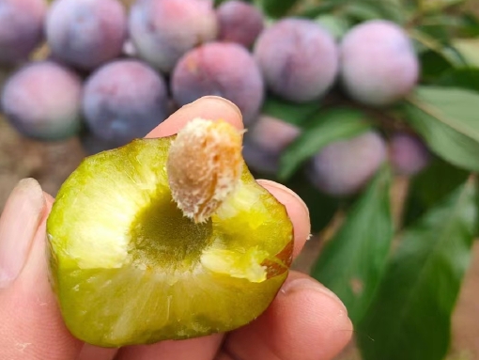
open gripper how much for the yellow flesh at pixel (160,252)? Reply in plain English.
The yellow flesh at pixel (160,252) measures 4.0 centimetres across.
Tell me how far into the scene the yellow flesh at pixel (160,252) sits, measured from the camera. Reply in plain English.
The yellow flesh at pixel (160,252) lies at roughly 18.6 centimetres from the camera.
